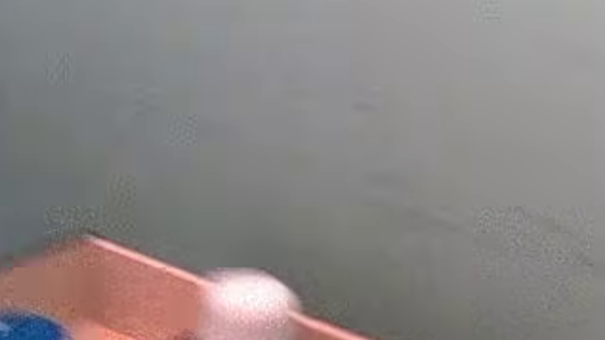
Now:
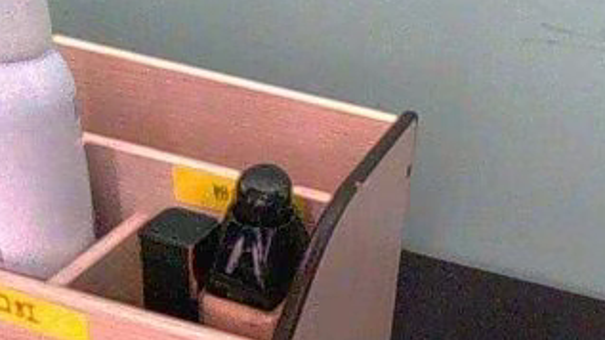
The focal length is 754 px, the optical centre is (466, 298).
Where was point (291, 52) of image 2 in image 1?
[439, 304]
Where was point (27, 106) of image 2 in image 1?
out of view
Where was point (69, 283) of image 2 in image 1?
out of view
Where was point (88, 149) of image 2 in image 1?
out of view
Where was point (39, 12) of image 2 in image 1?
[290, 335]
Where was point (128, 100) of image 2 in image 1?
out of view
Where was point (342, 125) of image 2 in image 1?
out of view
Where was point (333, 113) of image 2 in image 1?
out of view
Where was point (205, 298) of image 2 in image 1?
out of view
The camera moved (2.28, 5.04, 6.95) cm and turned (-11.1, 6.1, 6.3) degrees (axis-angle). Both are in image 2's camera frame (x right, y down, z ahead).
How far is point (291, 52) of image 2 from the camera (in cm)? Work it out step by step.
Match in image 1: (439, 304)
Lens distortion: small
With the camera's turn undone = (439, 304) rotated by (11.1, -6.1, -6.3) degrees = (349, 163)
Shift in y = 163 - 52 = 111 px
Pixels from centre = 163 - 298 = -135 px
Depth = (focal length * move down - pixels from centre * move ahead) / shift = (754 * 5.04 - (-135) * 6.95) / 111 = (3800.16 - (-938.25)) / 111 = 4738.41 / 111 = 42.7 cm
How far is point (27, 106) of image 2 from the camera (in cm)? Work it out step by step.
Match in image 1: out of view, so can't triangulate
Depth ≈ 22.0 cm
